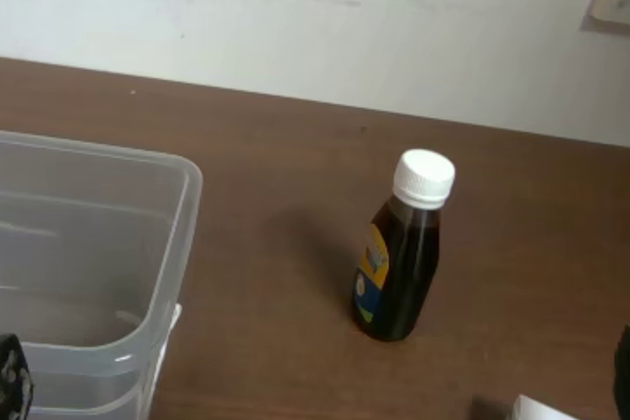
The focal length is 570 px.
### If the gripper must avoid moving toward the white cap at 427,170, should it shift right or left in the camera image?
left

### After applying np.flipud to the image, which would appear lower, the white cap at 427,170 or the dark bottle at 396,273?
the white cap

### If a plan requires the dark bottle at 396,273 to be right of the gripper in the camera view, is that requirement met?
yes

